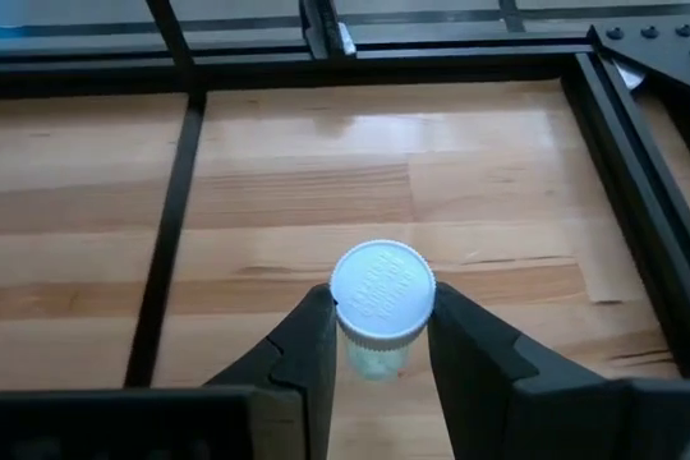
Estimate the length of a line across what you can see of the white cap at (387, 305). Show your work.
True size ≈ 2.7 cm
Opposite edges: (372, 242), (398, 346)
Size in pixels = sqrt((398 - 372)^2 + (346 - 242)^2) = 107 px
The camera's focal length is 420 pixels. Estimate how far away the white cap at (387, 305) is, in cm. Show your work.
Distance from the camera = focal length * true size / size in pixels = 420 * 2.7 / 107 = 10.6 cm
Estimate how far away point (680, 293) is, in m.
0.173
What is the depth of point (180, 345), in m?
0.179
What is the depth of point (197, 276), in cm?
19.5
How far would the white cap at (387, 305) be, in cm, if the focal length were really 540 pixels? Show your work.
Distance from the camera = focal length * true size / size in pixels = 540 * 2.7 / 107 = 13.6 cm
